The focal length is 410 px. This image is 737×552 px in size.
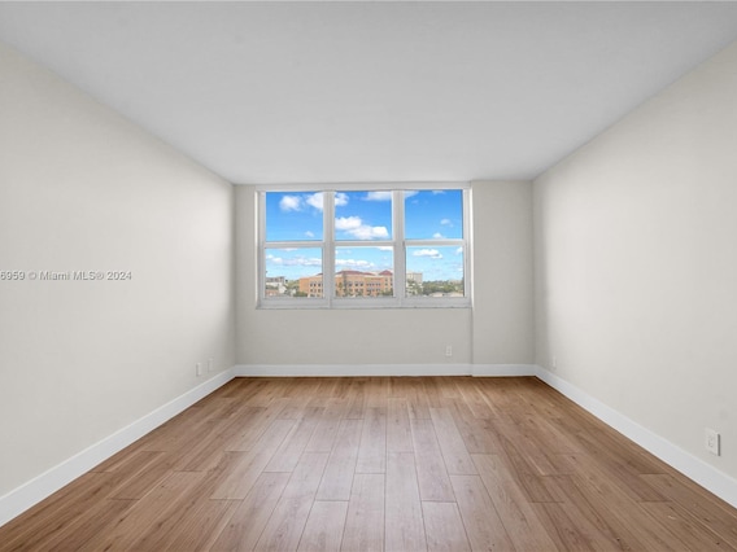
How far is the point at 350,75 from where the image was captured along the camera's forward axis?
2.48m

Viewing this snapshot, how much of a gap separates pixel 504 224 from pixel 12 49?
4.60 meters

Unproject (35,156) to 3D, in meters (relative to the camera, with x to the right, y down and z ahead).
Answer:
(-1.87, -0.68, 2.34)

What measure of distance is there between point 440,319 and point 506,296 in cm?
87

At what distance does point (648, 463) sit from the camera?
261cm

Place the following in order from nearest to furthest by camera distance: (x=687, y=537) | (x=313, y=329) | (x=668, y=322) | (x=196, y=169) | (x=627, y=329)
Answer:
(x=687, y=537) → (x=668, y=322) → (x=627, y=329) → (x=196, y=169) → (x=313, y=329)

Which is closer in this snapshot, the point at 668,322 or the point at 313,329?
the point at 668,322

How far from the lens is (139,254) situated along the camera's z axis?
3.26 m

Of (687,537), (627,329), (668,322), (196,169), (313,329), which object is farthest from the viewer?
(313,329)

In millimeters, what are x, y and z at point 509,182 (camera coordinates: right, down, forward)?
(1770, -1180, 5044)

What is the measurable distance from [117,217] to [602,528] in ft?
11.6

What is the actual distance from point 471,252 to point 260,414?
10.1ft

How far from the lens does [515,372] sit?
16.4ft

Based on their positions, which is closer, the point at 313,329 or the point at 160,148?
the point at 160,148

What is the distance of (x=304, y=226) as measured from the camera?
17.7ft

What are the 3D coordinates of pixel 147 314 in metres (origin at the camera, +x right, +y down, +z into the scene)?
(-1.79, 0.31, 3.34)

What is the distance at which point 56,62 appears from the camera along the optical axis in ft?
7.78

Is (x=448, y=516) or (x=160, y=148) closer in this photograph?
(x=448, y=516)

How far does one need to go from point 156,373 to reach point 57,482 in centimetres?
111

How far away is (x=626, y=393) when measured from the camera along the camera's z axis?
3.10m

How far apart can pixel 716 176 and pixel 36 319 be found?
391cm

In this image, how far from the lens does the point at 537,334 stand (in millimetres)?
4913

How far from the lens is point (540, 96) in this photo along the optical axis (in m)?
2.74
